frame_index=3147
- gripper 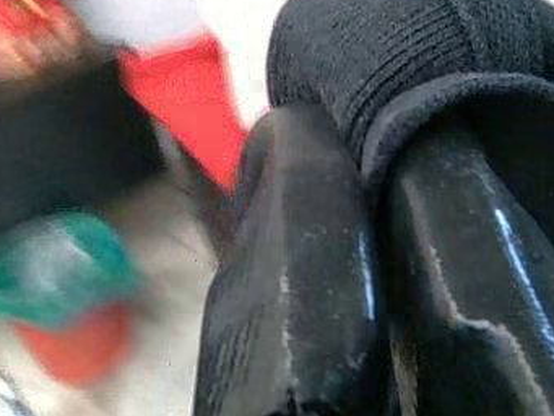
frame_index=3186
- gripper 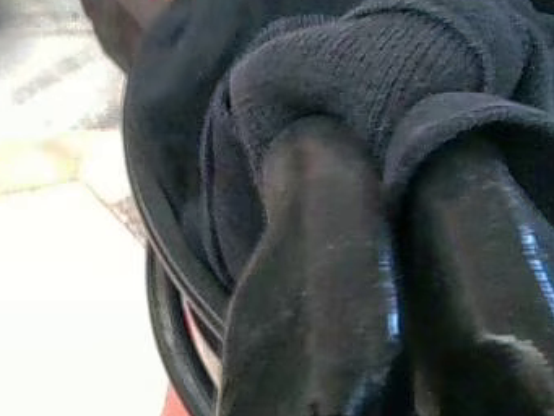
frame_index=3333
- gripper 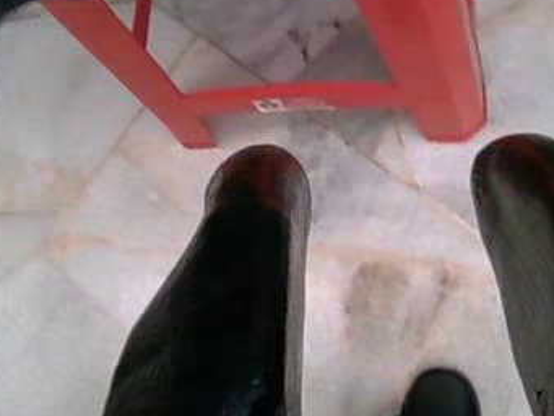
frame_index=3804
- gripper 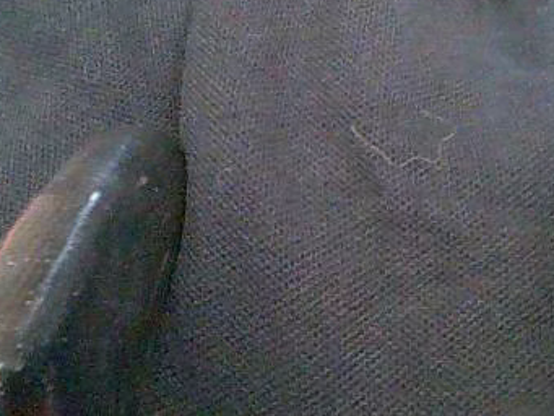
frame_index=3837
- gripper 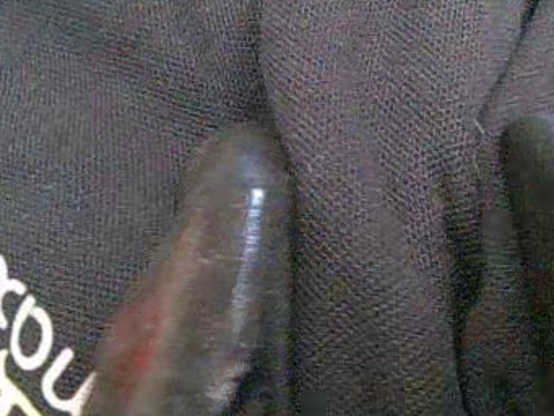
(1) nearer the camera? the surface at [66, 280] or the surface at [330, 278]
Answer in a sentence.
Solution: Of the surface at [66, 280] and the surface at [330, 278], the one in front from the camera's view is the surface at [330, 278].
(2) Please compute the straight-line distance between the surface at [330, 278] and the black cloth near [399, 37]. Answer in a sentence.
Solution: Measured in 3D, the distance from the surface at [330, 278] to the black cloth near [399, 37] is 38 mm.
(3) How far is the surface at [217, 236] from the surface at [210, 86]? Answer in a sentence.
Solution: The surface at [217, 236] and the surface at [210, 86] sit about 43 mm from each other.
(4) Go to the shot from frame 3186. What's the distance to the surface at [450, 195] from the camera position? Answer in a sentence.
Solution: The z-distance from the camera to the surface at [450, 195] is 65 mm.
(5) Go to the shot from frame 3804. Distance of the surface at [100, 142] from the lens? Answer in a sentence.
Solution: The surface at [100, 142] is at a depth of 86 mm.
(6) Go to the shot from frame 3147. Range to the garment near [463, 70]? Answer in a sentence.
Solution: From where the picture was taken, the garment near [463, 70] is about 82 mm away.
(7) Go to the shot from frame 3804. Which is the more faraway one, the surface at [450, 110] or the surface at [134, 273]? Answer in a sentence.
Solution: Comparing the surface at [134, 273] and the surface at [450, 110], the more distant object is the surface at [450, 110].
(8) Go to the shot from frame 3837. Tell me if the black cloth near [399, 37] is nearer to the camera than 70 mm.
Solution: no
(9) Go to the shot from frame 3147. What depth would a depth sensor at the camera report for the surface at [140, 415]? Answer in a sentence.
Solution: The distance between the lens and the surface at [140, 415] is 1166 mm.
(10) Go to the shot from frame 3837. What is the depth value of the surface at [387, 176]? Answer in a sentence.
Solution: The surface at [387, 176] sits 89 mm from the camera.
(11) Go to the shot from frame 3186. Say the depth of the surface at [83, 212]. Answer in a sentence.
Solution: Measured from the camera, the surface at [83, 212] is 1093 mm away.
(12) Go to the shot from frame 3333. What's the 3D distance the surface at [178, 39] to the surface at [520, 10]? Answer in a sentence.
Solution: As the crow flies, the surface at [178, 39] to the surface at [520, 10] is 380 mm.
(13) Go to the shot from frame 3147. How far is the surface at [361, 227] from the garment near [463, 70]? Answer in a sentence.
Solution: The surface at [361, 227] and the garment near [463, 70] are 31 mm apart.
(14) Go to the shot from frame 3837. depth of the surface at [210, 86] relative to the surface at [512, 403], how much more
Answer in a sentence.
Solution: Along the optical axis, the surface at [210, 86] is offset behind the surface at [512, 403] by 25 mm.
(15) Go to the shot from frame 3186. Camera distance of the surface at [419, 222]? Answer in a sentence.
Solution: The camera is separated from the surface at [419, 222] by 67 mm.
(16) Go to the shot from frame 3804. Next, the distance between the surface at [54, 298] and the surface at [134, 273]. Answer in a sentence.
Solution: The distance of the surface at [54, 298] from the surface at [134, 273] is about 16 mm.
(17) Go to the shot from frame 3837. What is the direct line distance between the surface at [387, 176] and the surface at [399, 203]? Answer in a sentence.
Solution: Taking depth into account, the surface at [387, 176] and the surface at [399, 203] are 4 mm apart.
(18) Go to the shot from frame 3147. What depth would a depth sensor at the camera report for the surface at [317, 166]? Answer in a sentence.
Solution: The surface at [317, 166] appears at a camera distance of 70 mm.
